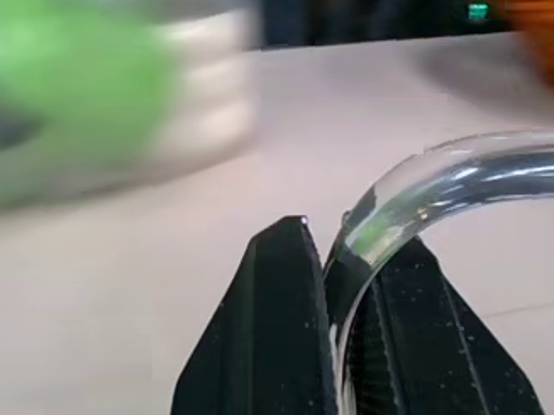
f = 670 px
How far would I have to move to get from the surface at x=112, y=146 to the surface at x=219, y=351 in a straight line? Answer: 23.4 centimeters
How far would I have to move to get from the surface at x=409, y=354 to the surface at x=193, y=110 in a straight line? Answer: 26.6 centimeters
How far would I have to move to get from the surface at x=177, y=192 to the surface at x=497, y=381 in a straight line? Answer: 24.1 centimeters
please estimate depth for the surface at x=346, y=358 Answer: 7.8 centimeters
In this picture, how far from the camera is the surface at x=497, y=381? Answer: 6.6 centimeters
